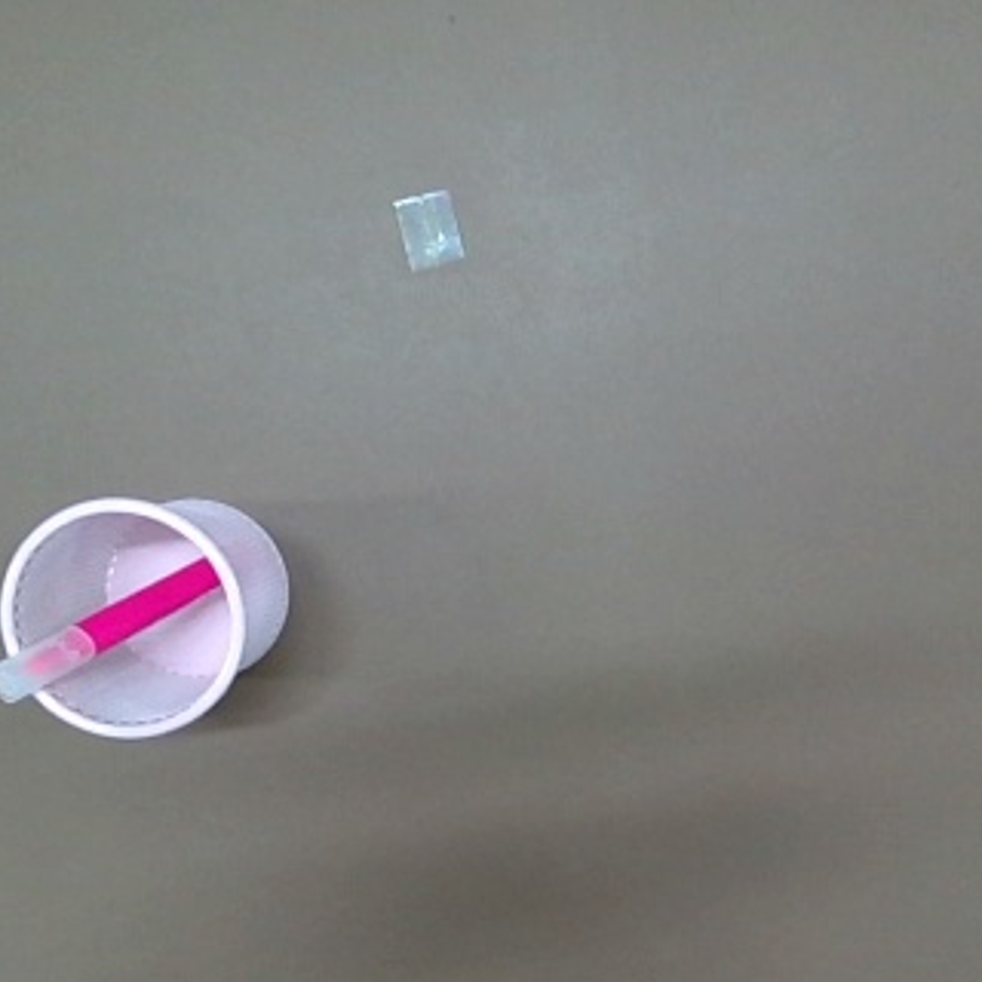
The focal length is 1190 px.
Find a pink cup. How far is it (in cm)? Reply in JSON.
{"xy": [253, 590], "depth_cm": 47.7}
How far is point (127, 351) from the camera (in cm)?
51.4
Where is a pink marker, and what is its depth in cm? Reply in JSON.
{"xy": [124, 624], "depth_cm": 45.6}
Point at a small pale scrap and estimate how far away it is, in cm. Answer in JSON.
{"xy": [428, 231], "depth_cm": 51.0}
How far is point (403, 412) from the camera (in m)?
0.524
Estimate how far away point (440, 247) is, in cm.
51.2
